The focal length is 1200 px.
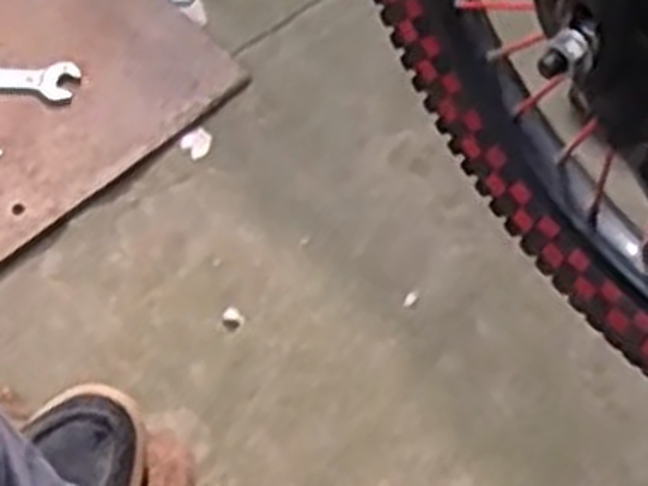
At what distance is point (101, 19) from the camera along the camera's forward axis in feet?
3.258

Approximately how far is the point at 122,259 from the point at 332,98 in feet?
0.720

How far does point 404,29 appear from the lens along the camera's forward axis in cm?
67.4

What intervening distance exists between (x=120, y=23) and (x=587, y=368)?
467 mm

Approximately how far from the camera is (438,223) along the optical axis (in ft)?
3.107

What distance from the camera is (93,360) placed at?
2.934ft

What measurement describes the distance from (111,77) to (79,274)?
171 mm

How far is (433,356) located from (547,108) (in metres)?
0.294

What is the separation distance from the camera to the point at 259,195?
0.951m

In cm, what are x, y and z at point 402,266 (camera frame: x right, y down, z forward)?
(6.0, 1.7, 93.1)

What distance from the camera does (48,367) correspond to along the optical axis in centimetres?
88.8

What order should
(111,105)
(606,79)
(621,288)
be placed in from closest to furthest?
(606,79) → (621,288) → (111,105)

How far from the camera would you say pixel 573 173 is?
655 millimetres

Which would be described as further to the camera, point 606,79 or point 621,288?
point 621,288

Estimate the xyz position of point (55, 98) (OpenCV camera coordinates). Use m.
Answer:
(-0.219, -0.118, 0.966)

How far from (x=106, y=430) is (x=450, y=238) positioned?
0.309 meters

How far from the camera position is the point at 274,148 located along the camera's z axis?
97.1cm

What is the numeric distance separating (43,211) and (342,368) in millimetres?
264

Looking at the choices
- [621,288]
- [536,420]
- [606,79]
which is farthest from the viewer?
[536,420]

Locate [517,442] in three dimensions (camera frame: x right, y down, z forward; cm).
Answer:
(13.8, 14.2, 87.4)

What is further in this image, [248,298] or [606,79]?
[248,298]

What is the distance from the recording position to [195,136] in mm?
969

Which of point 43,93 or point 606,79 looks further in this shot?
point 43,93
